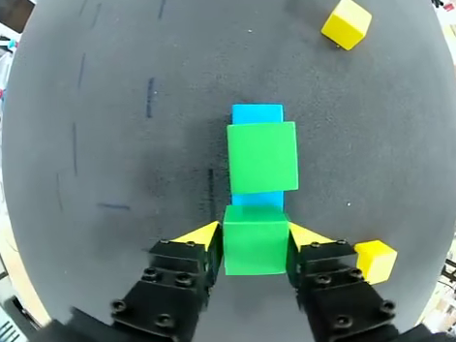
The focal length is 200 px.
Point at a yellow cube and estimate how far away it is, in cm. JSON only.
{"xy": [347, 24], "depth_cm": 12.4}
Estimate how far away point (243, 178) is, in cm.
8.6
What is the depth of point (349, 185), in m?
0.152
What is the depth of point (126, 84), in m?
0.138
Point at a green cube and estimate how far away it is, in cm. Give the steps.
Pixel: (260, 148)
Endpoints: (261, 123), (265, 191)
Size in pixels = sqrt((265 - 261)^2 + (191 - 123)^2) = 68 px
Real size ≈ 2.9 cm
Depth = focal length * real size / size in pixels = 200 * 2.9 / 68 = 8.5 cm
